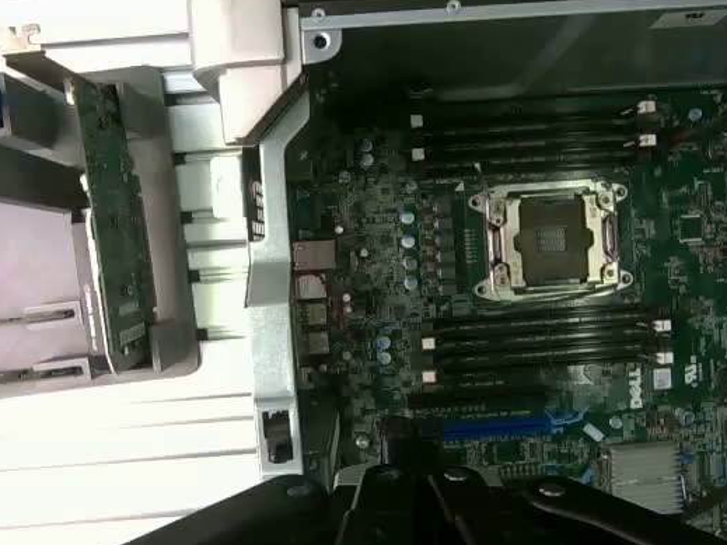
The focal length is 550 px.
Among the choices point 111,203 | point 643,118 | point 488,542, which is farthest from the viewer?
point 643,118

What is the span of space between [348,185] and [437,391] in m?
0.145

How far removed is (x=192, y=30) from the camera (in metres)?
0.208

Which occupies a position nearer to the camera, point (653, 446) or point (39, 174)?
point (39, 174)

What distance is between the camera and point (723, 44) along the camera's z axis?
278mm

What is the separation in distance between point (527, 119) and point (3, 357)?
0.375 meters

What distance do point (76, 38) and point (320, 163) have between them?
0.186m

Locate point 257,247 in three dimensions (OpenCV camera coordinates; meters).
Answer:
(-0.042, -0.010, 0.220)

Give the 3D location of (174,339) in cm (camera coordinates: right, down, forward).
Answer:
(-12.0, 4.3, 35.3)

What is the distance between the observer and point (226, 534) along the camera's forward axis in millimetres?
87

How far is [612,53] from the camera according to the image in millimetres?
286

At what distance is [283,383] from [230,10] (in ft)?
0.457

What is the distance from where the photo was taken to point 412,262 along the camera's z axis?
351 mm

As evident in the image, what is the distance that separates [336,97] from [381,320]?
14.1 centimetres

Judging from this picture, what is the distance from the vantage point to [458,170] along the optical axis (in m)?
0.353

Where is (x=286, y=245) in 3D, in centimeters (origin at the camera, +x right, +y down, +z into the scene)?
(-3.1, -1.1, 22.1)

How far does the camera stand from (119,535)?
374 millimetres

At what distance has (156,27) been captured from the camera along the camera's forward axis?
0.368 metres

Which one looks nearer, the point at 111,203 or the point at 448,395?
the point at 111,203

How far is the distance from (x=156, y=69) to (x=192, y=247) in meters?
0.121

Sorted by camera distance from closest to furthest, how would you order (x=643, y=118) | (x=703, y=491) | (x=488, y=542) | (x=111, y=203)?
(x=488, y=542), (x=111, y=203), (x=643, y=118), (x=703, y=491)

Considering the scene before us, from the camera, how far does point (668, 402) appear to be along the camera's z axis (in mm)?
358
